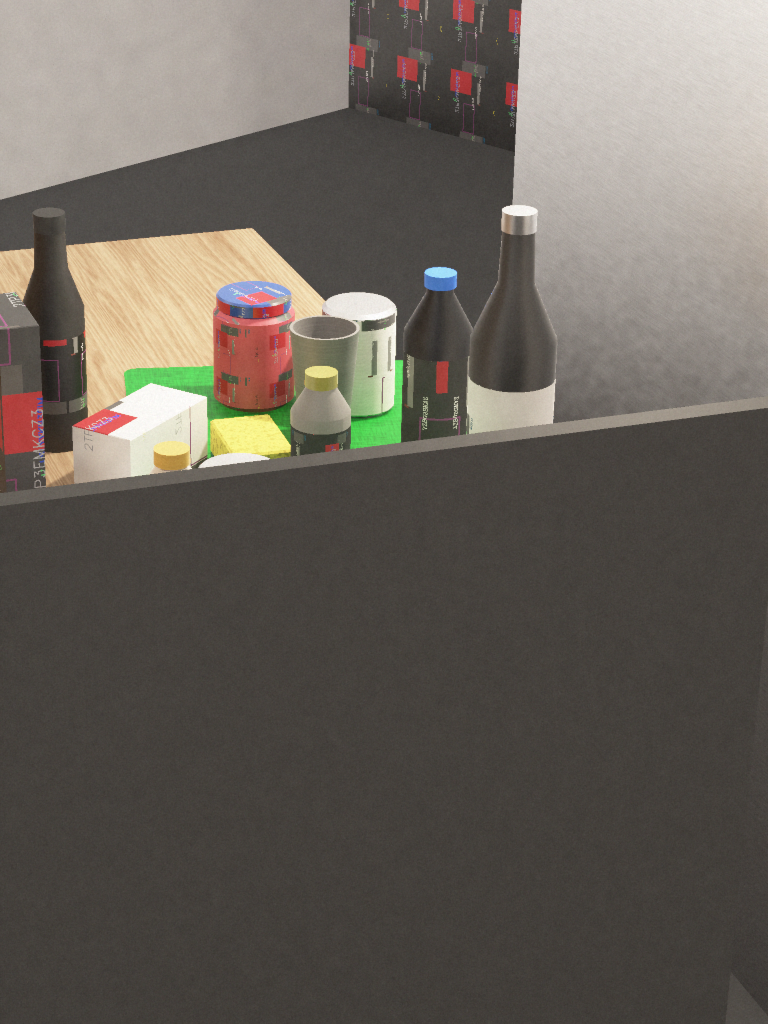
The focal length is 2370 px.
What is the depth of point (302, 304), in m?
2.673
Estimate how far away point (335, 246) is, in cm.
507.1
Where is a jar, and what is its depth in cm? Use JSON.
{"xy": [253, 346], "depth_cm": 234.3}
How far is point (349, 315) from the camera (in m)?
2.325
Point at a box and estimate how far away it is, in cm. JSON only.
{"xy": [136, 433], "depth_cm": 214.3}
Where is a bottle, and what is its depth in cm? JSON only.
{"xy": [436, 362], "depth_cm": 220.7}
